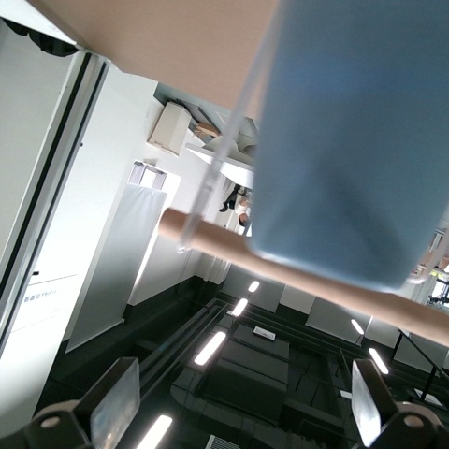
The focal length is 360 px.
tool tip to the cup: 0.12 metres
